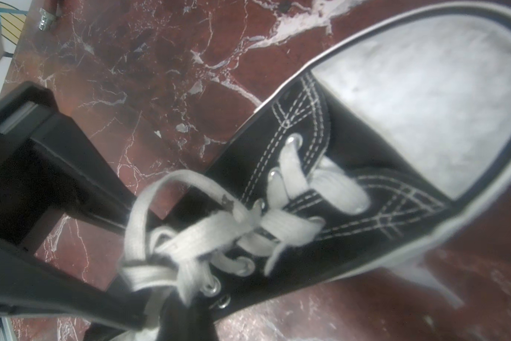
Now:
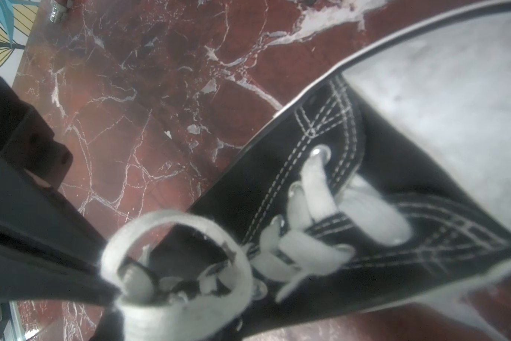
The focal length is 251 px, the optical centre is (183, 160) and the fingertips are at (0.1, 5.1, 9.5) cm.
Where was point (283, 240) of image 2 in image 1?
[264, 218]
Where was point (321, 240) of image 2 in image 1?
[296, 214]
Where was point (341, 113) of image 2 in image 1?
[311, 105]
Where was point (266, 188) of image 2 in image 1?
[248, 175]
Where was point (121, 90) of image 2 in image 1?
[112, 94]
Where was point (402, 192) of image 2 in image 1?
[360, 168]
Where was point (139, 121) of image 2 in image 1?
[130, 122]
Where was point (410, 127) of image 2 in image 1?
[366, 113]
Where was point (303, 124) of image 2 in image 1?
[279, 116]
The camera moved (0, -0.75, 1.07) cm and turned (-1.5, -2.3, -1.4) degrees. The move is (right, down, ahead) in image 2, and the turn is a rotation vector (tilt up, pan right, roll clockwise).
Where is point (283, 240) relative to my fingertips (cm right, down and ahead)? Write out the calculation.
Match in image 1: (264, 218)
Lens distortion: small
With the camera's turn undone = (264, 218) rotated by (1.5, 2.3, 1.4) degrees = (273, 214)
Parallax in y = 214 - 240 = -26 px
Pixels from centre = 214 - 160 = 54 px
Depth = (focal length * move down - pixels from centre * move ahead) / parallax = (251 * (-0.75) - 54 * 1.07) / (-26) = (-188.25 - 57.78) / (-26) = -246.03 / (-26) = 9.5 cm
Right of the camera: about 3.8 cm
Down from the camera: about 2.8 cm
Offset = (right, down, depth) - fingertips = (3.8, 2.8, 9.5) - (0.1, 5.1, 9.5) = (3.7, -2.3, 0.0) cm
If I closed now, would that point be between the fingertips? no
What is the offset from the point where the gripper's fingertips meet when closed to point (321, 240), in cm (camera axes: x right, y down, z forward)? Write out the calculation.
Match in image 1: (296, 214)
Lens distortion: small
With the camera's turn undone = (296, 214) rotated by (1.5, 2.3, 1.4) degrees = (306, 211)
Parallax in y = 211 - 240 = -29 px
Pixels from centre = 211 - 160 = 51 px
Depth = (focal length * move down - pixels from centre * move ahead) / parallax = (251 * (-0.75) - 51 * 1.07) / (-29) = (-188.25 - 54.57) / (-29) = -242.82 / (-29) = 8.4 cm
Right of the camera: about 4.6 cm
Down from the camera: about 2.5 cm
Offset = (right, down, depth) - fingertips = (4.6, 2.5, 8.4) - (0.1, 5.1, 9.5) = (4.5, -2.6, -1.1) cm
If I closed now, would that point be between the fingertips? no
